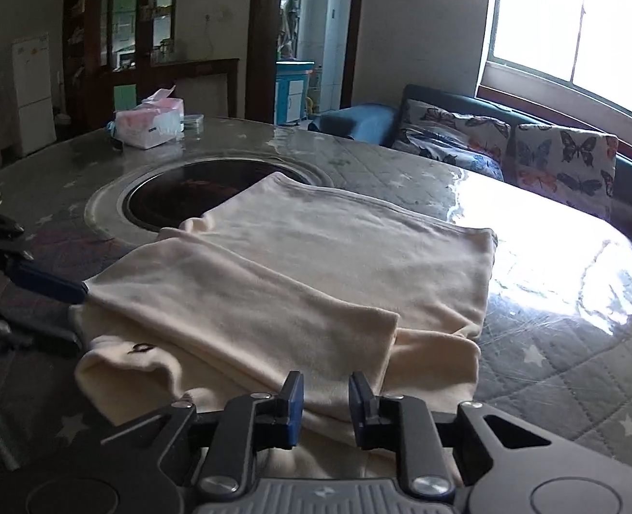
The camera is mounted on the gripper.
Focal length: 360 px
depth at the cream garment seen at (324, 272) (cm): 29.2
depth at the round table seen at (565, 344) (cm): 24.0
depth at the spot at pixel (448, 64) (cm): 185.3
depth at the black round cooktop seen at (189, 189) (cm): 44.6
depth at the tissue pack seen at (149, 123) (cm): 57.7
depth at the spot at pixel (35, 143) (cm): 308.7
